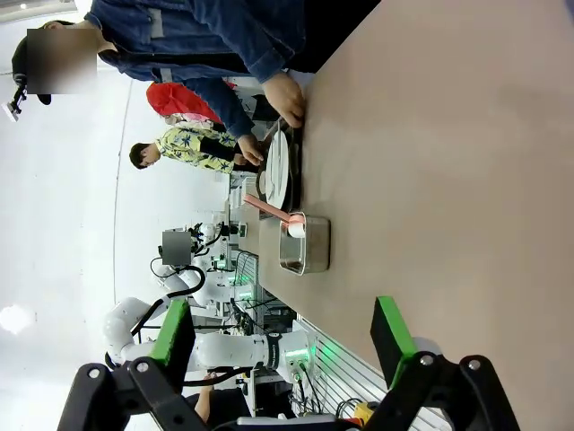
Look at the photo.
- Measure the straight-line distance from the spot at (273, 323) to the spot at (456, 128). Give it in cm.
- 214.7 cm
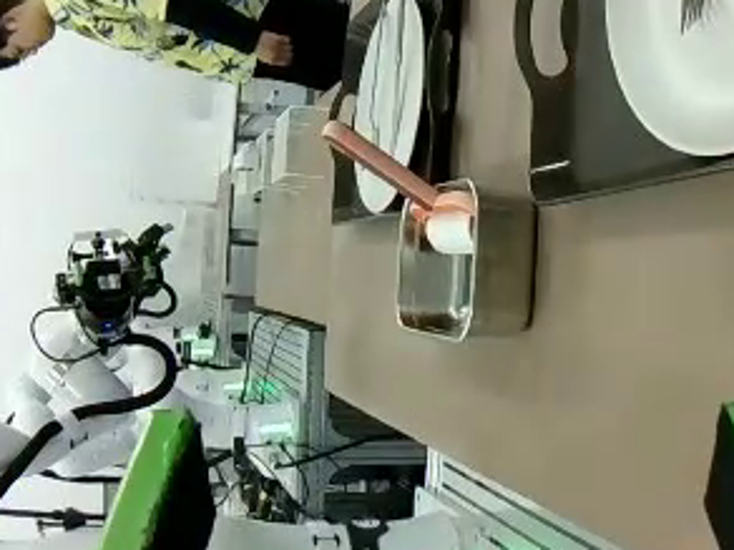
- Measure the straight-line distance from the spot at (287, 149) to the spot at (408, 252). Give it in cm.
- 161.3 cm
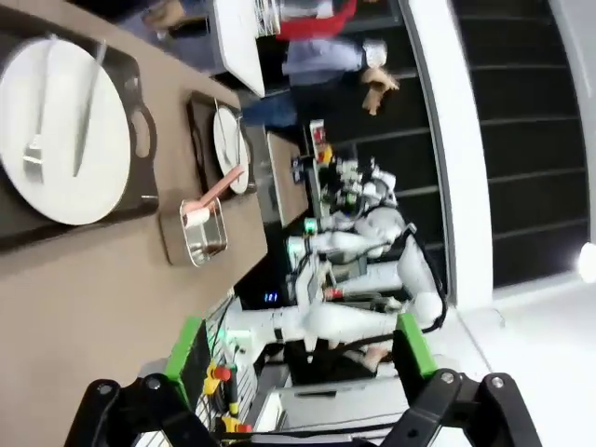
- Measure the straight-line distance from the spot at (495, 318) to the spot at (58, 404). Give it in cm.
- 463.4 cm
